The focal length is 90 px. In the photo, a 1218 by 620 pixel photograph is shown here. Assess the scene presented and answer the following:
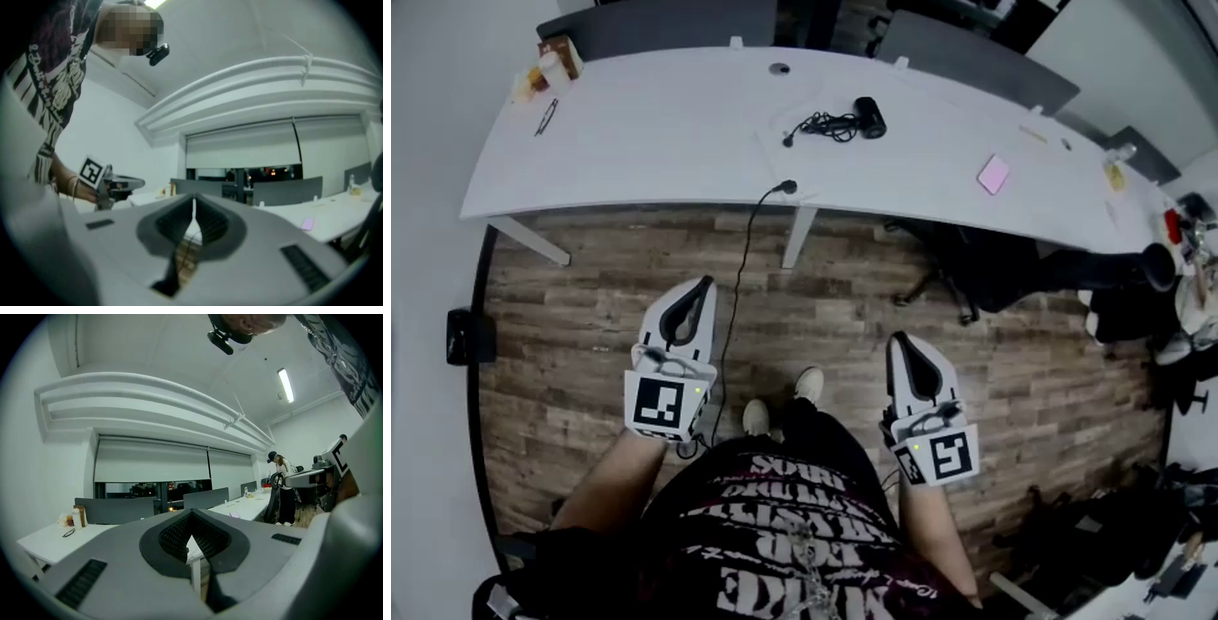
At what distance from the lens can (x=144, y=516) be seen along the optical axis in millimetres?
746

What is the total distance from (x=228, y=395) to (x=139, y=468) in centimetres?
257.0

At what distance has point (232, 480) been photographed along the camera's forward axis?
186.5 centimetres

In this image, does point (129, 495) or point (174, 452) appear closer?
point (129, 495)

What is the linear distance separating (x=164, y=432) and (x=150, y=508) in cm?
89.9

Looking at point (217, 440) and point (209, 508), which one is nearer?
point (209, 508)

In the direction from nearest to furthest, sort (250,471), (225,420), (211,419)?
(225,420)
(211,419)
(250,471)

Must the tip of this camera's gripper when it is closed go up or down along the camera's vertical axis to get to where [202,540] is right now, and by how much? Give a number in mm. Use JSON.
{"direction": "down", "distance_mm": 28}

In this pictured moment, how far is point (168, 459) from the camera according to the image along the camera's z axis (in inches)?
50.40

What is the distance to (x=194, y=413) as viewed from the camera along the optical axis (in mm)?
1300

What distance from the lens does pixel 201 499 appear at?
3.578 feet

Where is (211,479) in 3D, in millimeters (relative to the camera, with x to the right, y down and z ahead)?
(367, 235, 1584)

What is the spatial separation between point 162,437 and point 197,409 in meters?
0.599

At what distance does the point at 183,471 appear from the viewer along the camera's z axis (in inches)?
53.47

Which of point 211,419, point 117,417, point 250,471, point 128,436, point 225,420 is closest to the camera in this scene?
point 117,417

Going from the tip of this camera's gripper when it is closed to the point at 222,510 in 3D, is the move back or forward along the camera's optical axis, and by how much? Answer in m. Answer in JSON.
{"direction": "forward", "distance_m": 0.899}

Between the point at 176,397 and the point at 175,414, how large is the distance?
17.96 inches

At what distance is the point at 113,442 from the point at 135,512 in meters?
0.923

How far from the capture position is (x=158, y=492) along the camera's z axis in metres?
1.177

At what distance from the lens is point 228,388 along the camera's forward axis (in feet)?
5.552

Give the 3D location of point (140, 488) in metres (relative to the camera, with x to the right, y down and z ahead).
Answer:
(-0.692, 0.303, 1.124)

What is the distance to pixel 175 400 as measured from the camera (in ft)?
2.806

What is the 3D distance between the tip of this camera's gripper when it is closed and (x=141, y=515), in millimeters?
890

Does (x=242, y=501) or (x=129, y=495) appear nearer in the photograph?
(x=129, y=495)

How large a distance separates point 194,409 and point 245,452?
6.219 feet

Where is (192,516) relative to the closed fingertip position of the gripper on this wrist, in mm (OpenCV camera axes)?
(-7, 6, -10)

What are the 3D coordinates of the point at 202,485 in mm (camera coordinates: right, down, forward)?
(201, 334, 1549)
